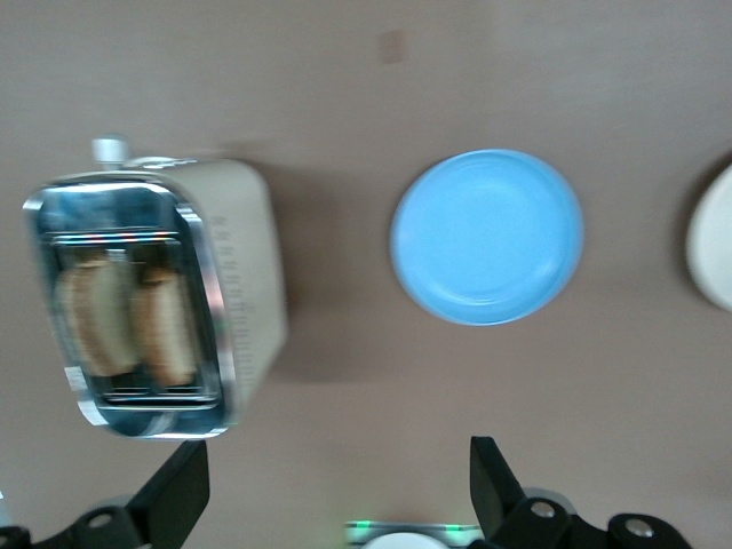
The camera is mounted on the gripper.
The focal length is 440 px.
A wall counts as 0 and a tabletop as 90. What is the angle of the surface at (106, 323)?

3 degrees

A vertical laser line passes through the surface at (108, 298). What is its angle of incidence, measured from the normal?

88 degrees

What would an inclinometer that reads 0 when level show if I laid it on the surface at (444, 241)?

3 degrees

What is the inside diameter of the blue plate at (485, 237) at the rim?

0.189 meters

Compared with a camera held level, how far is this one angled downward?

71 degrees

